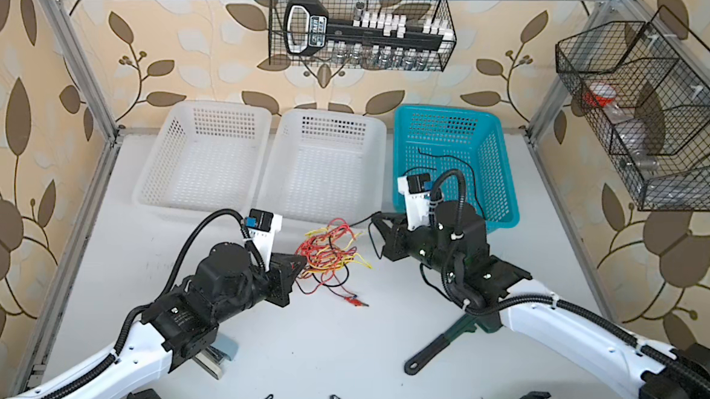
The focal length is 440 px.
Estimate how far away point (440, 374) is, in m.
0.842
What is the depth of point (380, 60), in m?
0.895
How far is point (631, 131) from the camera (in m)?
0.803
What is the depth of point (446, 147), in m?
1.184
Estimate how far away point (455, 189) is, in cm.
110.0
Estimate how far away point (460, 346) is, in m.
0.857
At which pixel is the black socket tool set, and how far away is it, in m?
(309, 29), 0.855 m
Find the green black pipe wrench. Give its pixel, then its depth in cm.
(458, 329), 86.5 cm
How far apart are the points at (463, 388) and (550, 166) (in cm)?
68.4
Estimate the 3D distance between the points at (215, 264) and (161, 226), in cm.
52.9
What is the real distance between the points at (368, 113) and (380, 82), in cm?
10.5
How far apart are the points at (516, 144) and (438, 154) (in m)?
0.229
